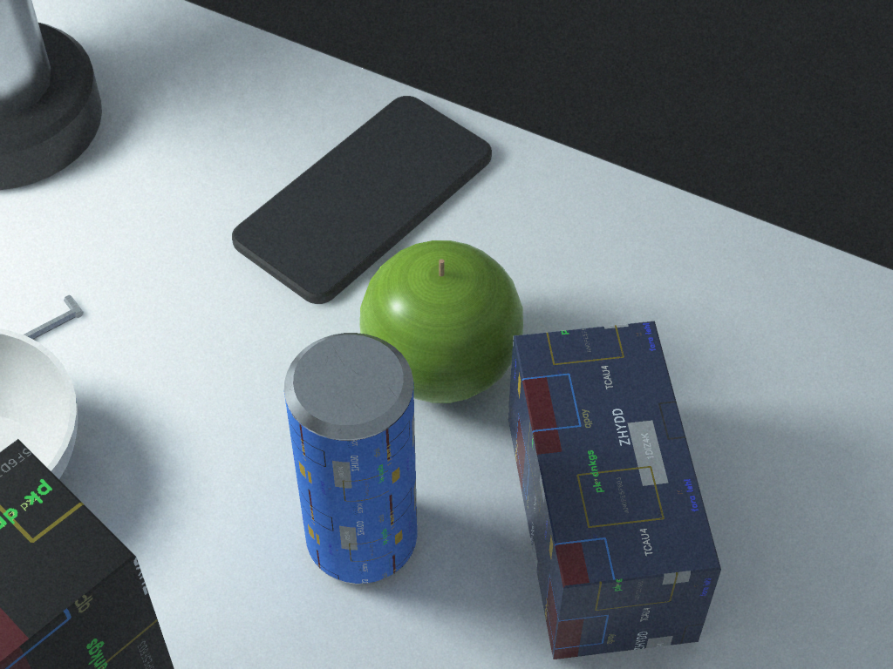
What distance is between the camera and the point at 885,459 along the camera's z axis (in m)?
0.76

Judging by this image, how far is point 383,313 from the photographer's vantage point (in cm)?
73.0

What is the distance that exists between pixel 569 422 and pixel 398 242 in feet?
0.65

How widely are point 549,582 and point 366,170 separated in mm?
288

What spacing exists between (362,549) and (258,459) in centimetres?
9.7

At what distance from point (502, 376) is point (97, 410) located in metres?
0.21

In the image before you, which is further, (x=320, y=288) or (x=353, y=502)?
(x=320, y=288)

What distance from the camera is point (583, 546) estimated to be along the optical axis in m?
0.65

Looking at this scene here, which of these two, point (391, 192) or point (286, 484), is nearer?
point (286, 484)

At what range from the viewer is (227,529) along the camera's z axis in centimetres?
73.1

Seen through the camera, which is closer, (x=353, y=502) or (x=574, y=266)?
(x=353, y=502)

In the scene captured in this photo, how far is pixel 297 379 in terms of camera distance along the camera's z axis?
621 mm

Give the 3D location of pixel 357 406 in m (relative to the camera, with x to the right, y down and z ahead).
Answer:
(-0.036, 0.029, 0.613)

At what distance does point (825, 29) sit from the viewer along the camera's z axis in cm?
208.9

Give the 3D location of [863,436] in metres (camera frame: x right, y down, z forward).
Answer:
(0.209, 0.051, 0.764)

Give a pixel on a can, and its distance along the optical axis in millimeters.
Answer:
[354, 455], 618 millimeters

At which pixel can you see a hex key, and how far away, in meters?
(57,320), 0.800 meters

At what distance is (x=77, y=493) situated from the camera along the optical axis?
0.74 meters

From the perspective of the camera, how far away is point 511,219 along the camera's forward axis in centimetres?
84.8
